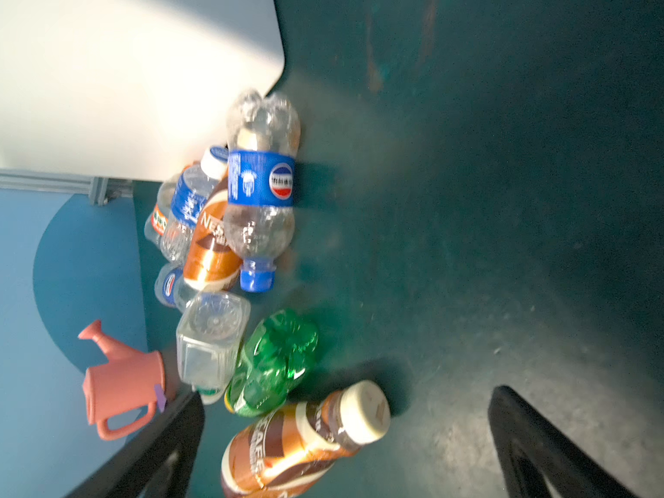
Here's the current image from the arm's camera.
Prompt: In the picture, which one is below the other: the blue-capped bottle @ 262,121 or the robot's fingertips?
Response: the robot's fingertips

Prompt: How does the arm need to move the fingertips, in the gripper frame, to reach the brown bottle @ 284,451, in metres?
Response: 0.036 m to the left, 0.131 m down and 0.062 m forward

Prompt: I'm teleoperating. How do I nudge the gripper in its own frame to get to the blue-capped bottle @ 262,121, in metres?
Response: 0.057 m to the left, 0.062 m up and 0.188 m forward

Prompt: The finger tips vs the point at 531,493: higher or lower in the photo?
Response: higher

